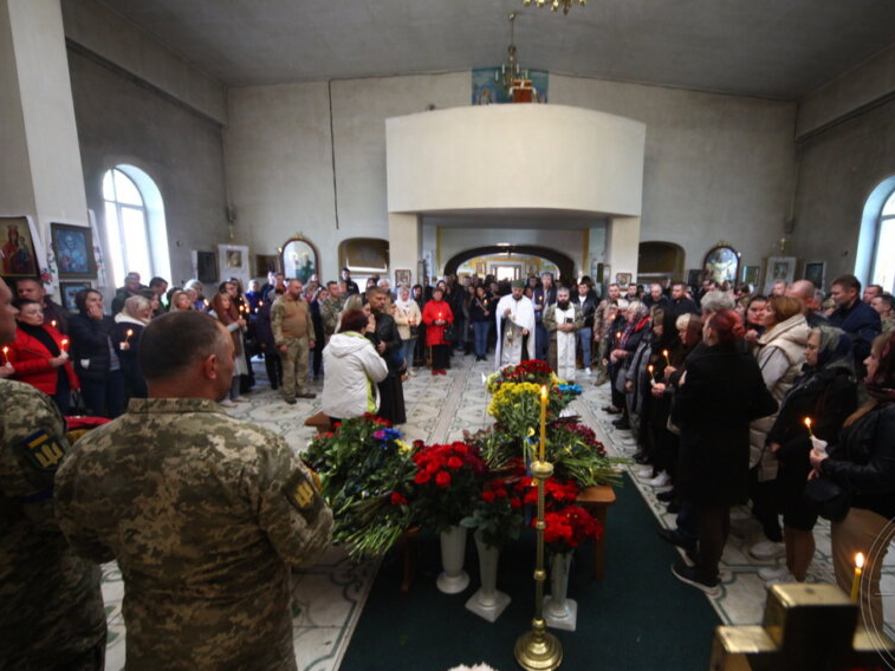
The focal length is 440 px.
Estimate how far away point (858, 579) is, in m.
0.815
